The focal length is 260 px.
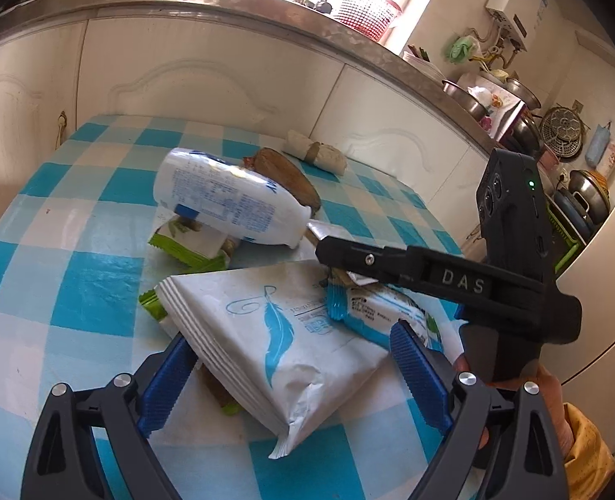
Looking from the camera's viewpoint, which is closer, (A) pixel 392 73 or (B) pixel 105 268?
(B) pixel 105 268

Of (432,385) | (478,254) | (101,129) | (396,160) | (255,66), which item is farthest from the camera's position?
(478,254)

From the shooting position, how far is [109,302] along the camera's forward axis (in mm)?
112

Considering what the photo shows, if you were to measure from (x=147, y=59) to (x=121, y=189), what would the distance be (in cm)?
22.5

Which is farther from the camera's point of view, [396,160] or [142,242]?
[396,160]

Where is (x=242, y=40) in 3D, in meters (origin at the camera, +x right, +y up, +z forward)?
(-0.084, 0.290, 0.257)

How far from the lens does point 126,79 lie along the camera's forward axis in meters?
0.231

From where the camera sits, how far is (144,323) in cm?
11.5

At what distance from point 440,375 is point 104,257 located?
192 millimetres

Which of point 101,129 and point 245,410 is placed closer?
point 245,410

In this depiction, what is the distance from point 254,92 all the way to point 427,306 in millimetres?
366

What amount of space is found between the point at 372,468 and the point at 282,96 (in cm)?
44.2

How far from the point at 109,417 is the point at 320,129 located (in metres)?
0.451

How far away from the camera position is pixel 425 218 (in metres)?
0.419

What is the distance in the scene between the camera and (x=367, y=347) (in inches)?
5.88

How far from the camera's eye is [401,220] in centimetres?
36.1

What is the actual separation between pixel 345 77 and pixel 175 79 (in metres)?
0.259

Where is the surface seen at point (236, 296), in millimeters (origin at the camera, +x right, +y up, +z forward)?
(-34, -22, 118)

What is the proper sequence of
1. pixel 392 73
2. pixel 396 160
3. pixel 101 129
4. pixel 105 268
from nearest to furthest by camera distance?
pixel 105 268 < pixel 101 129 < pixel 392 73 < pixel 396 160

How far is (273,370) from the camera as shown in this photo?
0.096m

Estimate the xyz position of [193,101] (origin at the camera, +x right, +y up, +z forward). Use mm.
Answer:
(-165, 221, 303)

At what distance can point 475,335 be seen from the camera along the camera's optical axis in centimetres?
13.1

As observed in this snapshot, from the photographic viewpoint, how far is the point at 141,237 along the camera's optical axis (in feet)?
0.502
